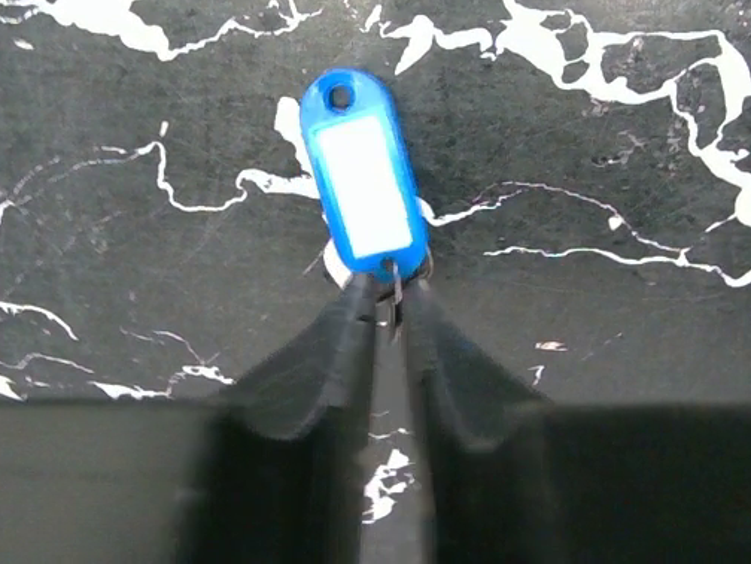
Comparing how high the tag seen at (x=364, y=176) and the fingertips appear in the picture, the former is higher.
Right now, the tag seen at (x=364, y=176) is 2.7 cm from the gripper tips.
